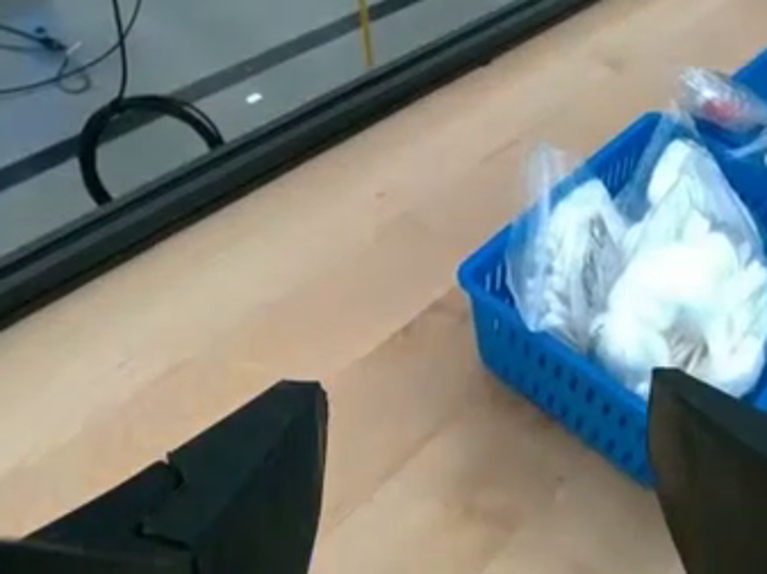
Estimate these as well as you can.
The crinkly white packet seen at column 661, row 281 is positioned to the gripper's right.
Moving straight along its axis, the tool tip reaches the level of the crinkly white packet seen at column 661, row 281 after 142 mm.
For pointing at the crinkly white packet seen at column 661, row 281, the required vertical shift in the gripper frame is down.
